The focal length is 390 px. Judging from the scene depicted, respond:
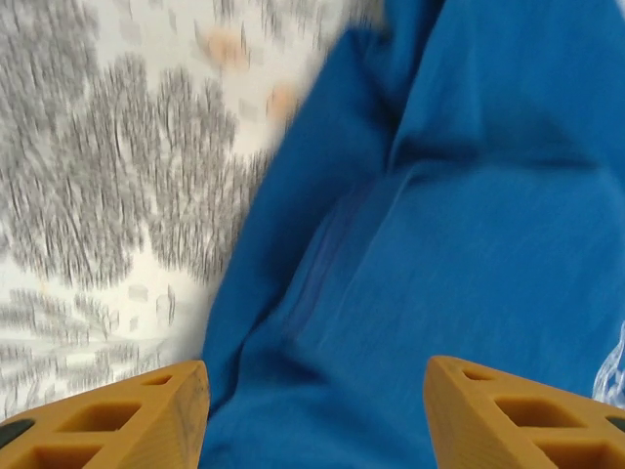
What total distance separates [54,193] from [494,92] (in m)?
0.193

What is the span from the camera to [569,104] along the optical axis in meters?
0.204

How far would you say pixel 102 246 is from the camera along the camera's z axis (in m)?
0.135

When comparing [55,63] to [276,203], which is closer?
[55,63]

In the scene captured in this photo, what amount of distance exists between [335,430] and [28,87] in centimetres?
17.8

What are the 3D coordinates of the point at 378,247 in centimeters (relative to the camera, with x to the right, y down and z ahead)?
(2.8, 0.5, 15.1)

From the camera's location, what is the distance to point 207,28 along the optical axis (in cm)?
13.6

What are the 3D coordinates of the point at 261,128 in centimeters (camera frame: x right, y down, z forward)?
(-1.8, -4.2, 15.1)

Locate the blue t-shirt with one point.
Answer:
(469, 254)

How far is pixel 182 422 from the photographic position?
0.253ft

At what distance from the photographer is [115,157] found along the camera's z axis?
13.1 centimetres

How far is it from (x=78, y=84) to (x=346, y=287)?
0.116 metres

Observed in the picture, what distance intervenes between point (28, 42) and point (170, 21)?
1.70 inches

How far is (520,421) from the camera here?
0.072 m

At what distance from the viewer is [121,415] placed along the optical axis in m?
0.072

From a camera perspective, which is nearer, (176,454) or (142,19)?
(176,454)

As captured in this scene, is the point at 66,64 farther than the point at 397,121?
No

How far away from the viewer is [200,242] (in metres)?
0.149
